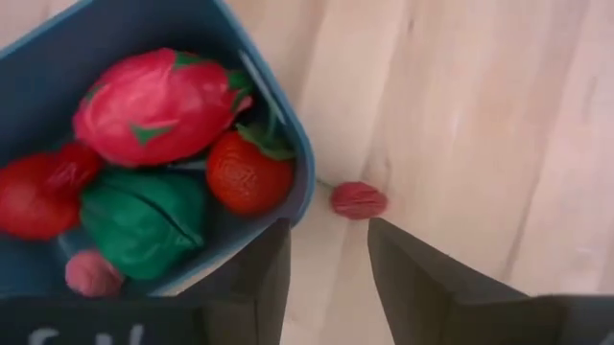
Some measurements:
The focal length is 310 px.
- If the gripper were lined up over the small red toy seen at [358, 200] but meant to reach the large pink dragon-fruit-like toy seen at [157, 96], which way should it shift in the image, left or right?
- left
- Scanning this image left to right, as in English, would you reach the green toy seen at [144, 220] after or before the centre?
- before
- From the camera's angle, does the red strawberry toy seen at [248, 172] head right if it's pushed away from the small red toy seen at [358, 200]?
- no
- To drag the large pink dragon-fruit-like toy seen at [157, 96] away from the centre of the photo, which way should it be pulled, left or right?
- left
